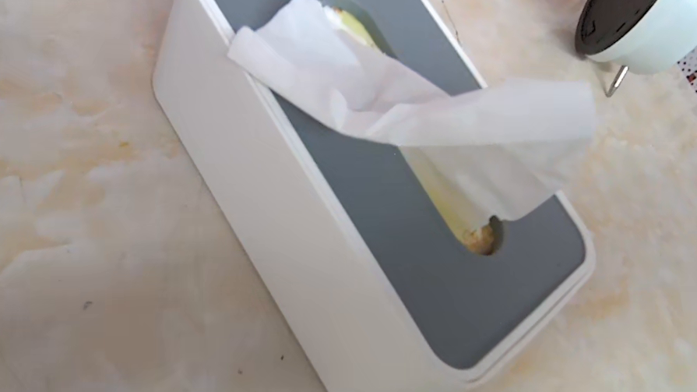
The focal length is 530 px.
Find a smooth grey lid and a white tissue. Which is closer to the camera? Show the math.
Smooth grey lid: pixel (468, 298), depth ≈ 18.4 cm
White tissue: pixel (504, 138), depth ≈ 15.4 cm
Depths: 15.4 < 18.4
Answer: white tissue
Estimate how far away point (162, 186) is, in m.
0.21
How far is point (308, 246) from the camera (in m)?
0.18
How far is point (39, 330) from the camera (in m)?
0.17
